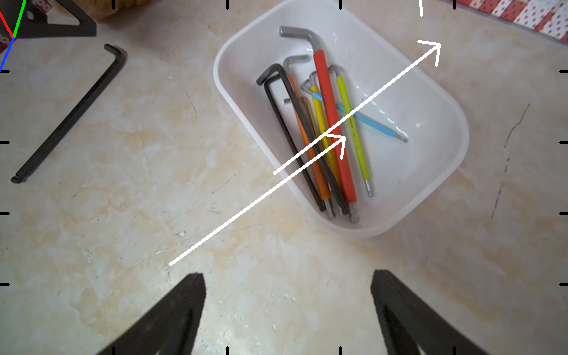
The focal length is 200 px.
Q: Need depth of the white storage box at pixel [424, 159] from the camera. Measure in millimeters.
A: 223 millimeters.
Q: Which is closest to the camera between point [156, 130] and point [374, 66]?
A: Point [374, 66].
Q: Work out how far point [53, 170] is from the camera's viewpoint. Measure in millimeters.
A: 284 millimeters.
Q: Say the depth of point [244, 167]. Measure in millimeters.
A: 259 millimeters.
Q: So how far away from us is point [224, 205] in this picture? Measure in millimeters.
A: 246 millimeters.
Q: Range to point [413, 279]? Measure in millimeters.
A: 208 millimeters.
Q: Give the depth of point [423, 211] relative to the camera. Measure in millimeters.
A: 225 millimeters.
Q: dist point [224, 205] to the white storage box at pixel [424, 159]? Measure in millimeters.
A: 237 millimeters.
